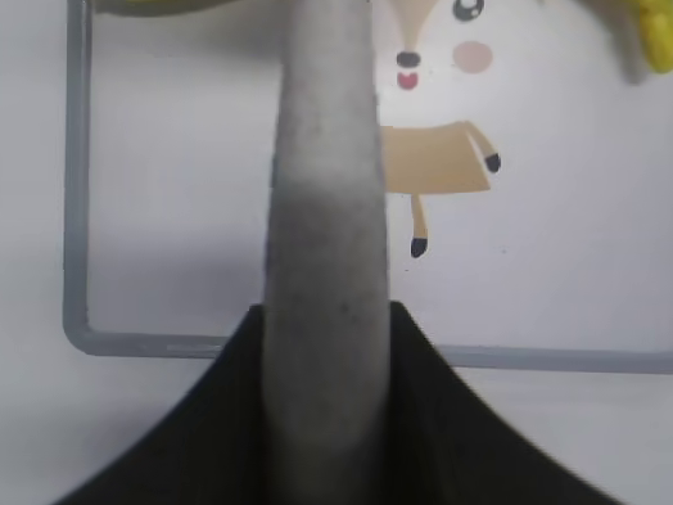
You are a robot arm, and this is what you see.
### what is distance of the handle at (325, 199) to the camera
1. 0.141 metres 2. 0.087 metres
2

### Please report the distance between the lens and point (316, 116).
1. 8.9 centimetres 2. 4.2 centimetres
1

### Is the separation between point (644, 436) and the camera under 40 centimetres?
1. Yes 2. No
1

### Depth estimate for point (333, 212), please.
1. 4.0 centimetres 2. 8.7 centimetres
2

